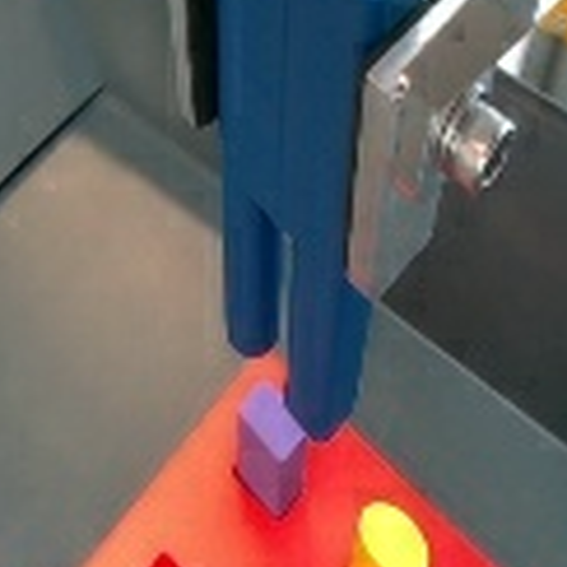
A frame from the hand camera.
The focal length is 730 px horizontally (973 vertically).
closer to viewer pixel (253,95) vs pixel (141,234): Pixel (253,95)
closer to viewer pixel (248,443) vs pixel (146,281): Pixel (248,443)
closer to viewer pixel (555,281) vs pixel (336,146): Pixel (336,146)
pixel (355,109) distance to camera: 4.8 inches
pixel (555,281) ↔ pixel (253,95) distance: 13.5 inches
pixel (355,109) → pixel (146,281) length: 16.4 inches
